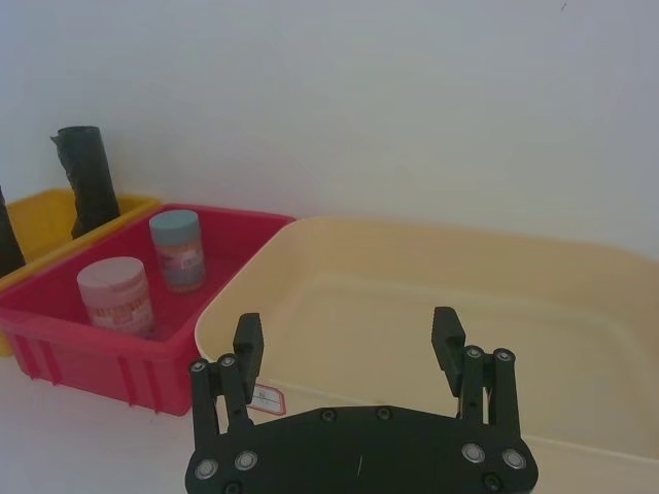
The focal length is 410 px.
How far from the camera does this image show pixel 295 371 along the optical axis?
34.6 centimetres

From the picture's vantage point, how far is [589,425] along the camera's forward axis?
29.2 cm

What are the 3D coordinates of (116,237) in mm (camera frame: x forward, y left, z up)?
(427, 222, 11)

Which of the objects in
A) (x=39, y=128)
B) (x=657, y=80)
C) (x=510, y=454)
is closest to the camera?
(x=510, y=454)

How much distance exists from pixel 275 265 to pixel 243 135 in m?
0.16

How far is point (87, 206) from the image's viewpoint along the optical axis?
0.47 m

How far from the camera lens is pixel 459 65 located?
360 millimetres

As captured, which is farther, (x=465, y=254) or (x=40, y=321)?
(x=465, y=254)

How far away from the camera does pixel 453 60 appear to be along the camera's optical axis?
36.0 cm

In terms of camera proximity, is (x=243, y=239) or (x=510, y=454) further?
(x=243, y=239)

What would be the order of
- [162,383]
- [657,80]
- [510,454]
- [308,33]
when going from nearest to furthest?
[510,454] < [162,383] < [657,80] < [308,33]

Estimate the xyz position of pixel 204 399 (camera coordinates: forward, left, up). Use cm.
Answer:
(13.6, 4.1, -5.1)

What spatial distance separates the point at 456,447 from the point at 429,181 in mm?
340

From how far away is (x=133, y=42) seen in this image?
445 mm

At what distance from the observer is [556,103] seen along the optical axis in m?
0.35

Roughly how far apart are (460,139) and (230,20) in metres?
0.26

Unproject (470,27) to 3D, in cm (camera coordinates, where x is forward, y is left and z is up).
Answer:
(34.5, -12.3, 18.9)

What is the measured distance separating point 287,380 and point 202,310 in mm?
96

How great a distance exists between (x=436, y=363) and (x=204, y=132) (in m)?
0.35

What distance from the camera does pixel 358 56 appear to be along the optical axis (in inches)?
15.07

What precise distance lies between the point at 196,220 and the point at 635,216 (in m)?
0.42

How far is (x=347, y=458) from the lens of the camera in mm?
102
